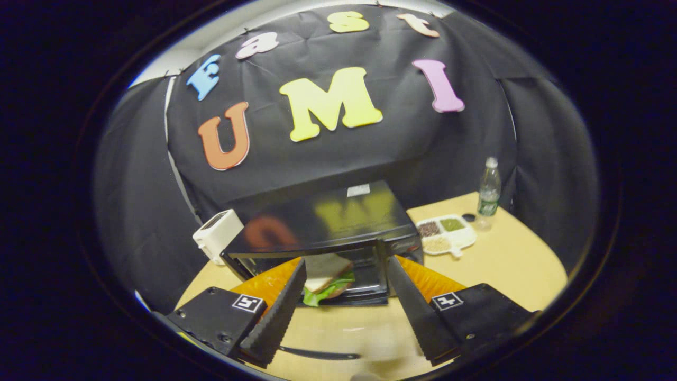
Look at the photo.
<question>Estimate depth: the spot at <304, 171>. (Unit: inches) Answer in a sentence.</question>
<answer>From the viewpoint of this photo, the spot at <304, 171> is 25.2 in away.</answer>
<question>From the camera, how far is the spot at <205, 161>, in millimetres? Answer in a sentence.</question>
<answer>The distance between the lens and the spot at <205, 161> is 660 mm.</answer>
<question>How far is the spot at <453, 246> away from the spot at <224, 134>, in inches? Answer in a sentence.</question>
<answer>The vector from the spot at <453, 246> to the spot at <224, 134> has a length of 38.4 in.</answer>
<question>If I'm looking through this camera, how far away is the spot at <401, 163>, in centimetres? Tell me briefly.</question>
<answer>The spot at <401, 163> is at a depth of 59.9 cm.</answer>
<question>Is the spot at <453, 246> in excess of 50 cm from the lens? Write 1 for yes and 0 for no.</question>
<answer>0</answer>
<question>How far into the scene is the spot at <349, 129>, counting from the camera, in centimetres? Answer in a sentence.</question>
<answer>From where the picture was taken, the spot at <349, 129> is about 58.5 cm away.</answer>
